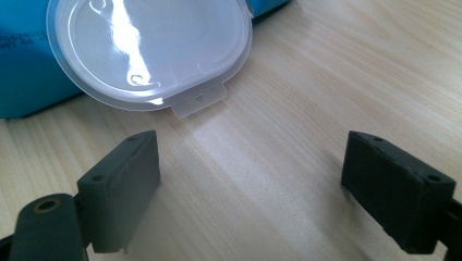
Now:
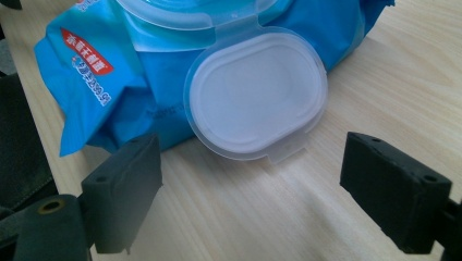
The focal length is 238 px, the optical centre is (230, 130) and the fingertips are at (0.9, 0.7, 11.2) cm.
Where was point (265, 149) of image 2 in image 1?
[168, 99]
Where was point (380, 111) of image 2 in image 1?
[313, 63]
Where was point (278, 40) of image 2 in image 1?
out of view
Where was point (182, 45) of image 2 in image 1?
out of view
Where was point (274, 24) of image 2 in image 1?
out of view
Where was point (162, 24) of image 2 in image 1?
out of view
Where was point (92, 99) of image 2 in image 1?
out of view
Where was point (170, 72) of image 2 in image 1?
out of view
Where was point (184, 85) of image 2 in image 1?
[46, 10]
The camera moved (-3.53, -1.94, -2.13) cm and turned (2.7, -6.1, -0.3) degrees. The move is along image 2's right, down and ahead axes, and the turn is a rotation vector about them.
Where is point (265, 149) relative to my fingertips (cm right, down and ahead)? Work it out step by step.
Match in image 1: (168, 99)
Lens distortion: small
Without the rotation = (168, 99) rotated by (-2.7, 6.1, 0.3) degrees = (195, 111)
Disparity in x = 195 - 265 = -70 px
Pixels from centre = 195 - 230 = -35 px
Depth = (focal length * move right - pixels from centre * move ahead) / disparity = (238 * (-3.53) - (-35) * (-2.13)) / (-70) = (-840.14 - 74.55) / (-70) = -914.69 / (-70) = 13.1 cm
Right of the camera = (x - centre x) * depth / focal length = (265 - 230) * 13.1 / 238 = 1.9 cm
Down from the camera = (y - centre y) * depth / focal length = (149 - 130) * 13.1 / 238 = 1.0 cm
Offset = (right, down, depth) - fingertips = (1.9, 1.0, 13.1) - (0.9, 0.7, 11.2) = (1.0, 0.3, 1.9) cm
Is that point where the fingertips would close? no
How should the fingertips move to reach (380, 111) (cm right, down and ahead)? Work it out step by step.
Match in image 1: (313, 63)
Lens distortion: small
Without the rotation = (313, 63) rotated by (-2.7, 6.1, 0.3) degrees = (342, 73)
Disparity in x = 342 - 380 = -38 px
Pixels from centre = 342 - 230 = 112 px
Depth = (focal length * move right - pixels from centre * move ahead) / disparity = (238 * (-3.53) - 112 * (-2.13)) / (-38) = (-840.14 - (-238.56)) / (-38) = -601.58 / (-38) = 15.8 cm
Right of the camera = (x - centre x) * depth / focal length = (380 - 230) * 15.8 / 238 = 10.0 cm
Down from the camera = (y - centre y) * depth / focal length = (111 - 130) * 15.8 / 238 = -1.3 cm
Offset = (right, down, depth) - fingertips = (10.0, -1.3, 15.8) - (0.9, 0.7, 11.2) = (9.1, -2.0, 4.6) cm
Is that point where the fingertips would close? no
